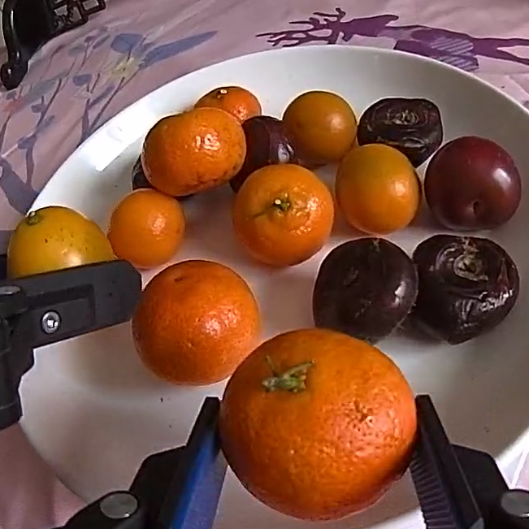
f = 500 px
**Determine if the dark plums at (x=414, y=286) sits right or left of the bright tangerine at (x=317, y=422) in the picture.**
Right.

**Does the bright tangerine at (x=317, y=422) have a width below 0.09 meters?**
Yes.

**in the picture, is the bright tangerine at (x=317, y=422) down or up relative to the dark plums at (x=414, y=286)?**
Down.

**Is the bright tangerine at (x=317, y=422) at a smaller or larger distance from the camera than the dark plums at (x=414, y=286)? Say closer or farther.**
Closer.

